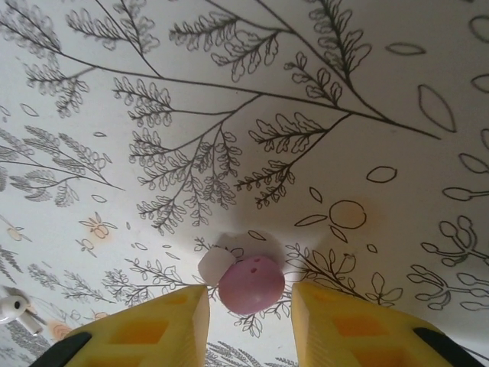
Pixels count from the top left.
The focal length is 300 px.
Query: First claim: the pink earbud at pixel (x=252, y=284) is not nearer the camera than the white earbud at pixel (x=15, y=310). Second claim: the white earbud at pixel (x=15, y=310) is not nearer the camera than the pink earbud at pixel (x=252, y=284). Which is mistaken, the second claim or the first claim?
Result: The first claim.
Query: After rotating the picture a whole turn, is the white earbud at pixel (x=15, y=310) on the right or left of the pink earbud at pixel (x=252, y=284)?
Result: Left.
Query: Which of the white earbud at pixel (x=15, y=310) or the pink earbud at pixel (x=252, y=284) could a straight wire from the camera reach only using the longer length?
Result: The white earbud.
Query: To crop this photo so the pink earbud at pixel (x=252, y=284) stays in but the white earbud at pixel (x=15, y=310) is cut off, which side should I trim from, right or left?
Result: Left.
